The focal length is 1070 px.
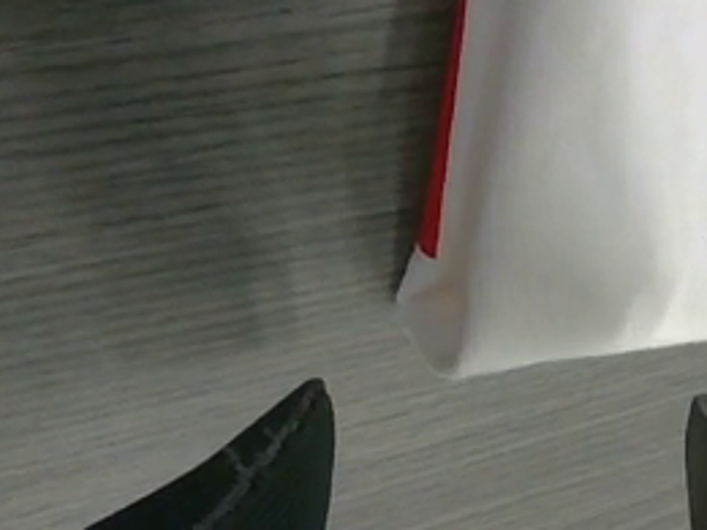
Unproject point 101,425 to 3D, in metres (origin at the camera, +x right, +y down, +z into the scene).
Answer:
(-0.035, 0.023, 0.162)

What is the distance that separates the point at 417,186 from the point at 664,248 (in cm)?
3.7

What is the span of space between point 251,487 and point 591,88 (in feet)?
0.215

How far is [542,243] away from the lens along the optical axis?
0.145 meters

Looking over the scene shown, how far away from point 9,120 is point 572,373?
0.348 feet

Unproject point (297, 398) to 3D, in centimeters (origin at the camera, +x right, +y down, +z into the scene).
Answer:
(-0.7, 1.7, 14.1)

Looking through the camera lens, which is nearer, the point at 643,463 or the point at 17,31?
the point at 17,31

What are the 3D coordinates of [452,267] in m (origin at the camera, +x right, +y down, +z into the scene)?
(0.014, 0.000, 0.150)

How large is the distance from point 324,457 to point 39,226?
46 millimetres

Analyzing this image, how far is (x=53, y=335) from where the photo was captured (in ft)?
0.491

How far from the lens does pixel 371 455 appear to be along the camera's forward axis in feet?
0.611

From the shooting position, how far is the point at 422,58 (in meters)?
0.142

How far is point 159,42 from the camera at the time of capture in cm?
12.9

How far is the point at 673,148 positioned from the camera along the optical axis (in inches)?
5.69

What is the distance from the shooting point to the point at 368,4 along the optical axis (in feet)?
0.441

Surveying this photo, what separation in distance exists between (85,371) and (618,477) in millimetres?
115

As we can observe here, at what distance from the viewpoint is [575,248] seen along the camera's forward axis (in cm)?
14.7

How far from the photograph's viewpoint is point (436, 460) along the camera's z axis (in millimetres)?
193

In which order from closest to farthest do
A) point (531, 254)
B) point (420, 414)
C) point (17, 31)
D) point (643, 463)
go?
point (17, 31)
point (531, 254)
point (420, 414)
point (643, 463)

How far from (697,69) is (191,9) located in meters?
0.066

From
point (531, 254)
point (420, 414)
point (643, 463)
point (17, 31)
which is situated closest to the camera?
point (17, 31)

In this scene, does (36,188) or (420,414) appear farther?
(420,414)

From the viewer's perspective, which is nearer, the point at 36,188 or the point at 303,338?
the point at 36,188
